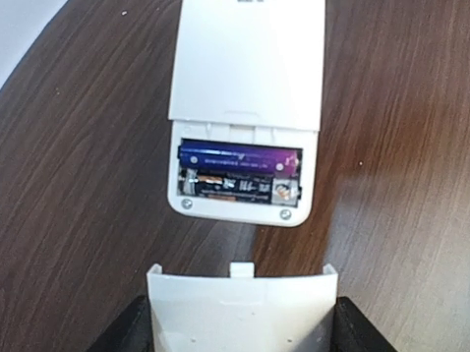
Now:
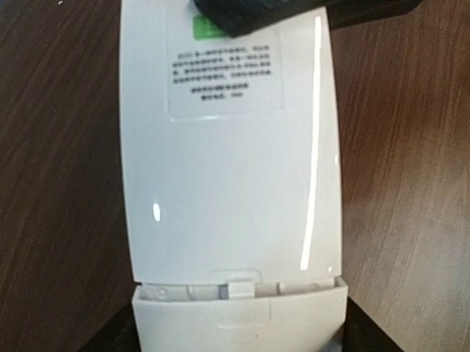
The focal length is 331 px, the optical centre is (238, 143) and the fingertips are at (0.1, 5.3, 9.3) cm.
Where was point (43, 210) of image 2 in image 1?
[104, 196]
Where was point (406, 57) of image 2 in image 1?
[438, 74]
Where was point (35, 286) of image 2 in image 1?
[89, 264]
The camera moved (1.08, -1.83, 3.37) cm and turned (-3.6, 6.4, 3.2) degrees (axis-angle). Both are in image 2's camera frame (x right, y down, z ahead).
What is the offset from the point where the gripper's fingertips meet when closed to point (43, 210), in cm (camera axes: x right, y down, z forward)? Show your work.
Same point in image 1: (104, 196)
Lens distortion: too large to triangulate
Depth ≈ 24.9 cm
Right of the camera ≈ -16.8 cm
Down from the camera ≈ 5.8 cm
From the fingertips = (right, down, depth) - fingertips = (-16.8, 5.8, 24.9) - (0.1, 5.3, 9.3) = (-16.9, 0.5, 15.6) cm
Between the fingers? no
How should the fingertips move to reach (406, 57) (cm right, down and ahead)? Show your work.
Same point in image 1: (438, 74)
Lens distortion: too large to triangulate
Depth ≈ 25.1 cm
Right of the camera ≈ 14.3 cm
Down from the camera ≈ -7.3 cm
From the fingertips = (right, down, depth) - fingertips = (14.3, -7.3, 25.1) - (0.1, 5.3, 9.3) = (14.2, -12.6, 15.8) cm
Between the fingers? no
